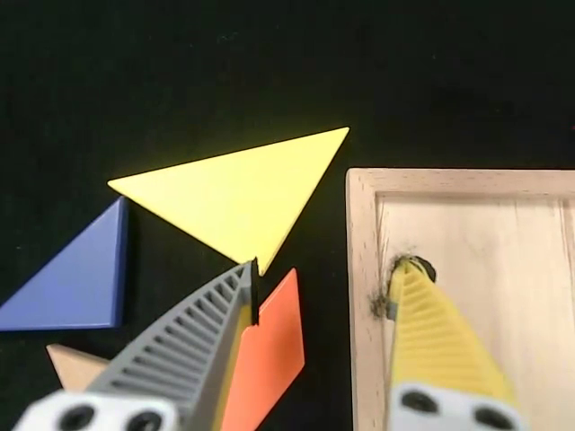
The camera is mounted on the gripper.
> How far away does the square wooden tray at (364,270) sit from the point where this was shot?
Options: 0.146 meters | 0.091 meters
0.146 meters
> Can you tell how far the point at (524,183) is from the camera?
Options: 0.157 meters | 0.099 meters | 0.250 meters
0.157 meters
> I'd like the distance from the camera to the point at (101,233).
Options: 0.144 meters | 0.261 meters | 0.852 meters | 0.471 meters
0.144 meters
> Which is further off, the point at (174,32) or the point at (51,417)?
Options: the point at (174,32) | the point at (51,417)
the point at (174,32)
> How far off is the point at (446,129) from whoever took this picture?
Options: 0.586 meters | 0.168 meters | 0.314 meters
0.168 meters
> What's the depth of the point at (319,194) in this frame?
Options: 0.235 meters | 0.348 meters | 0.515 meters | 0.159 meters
0.159 meters
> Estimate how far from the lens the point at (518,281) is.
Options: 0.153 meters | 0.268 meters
0.153 meters
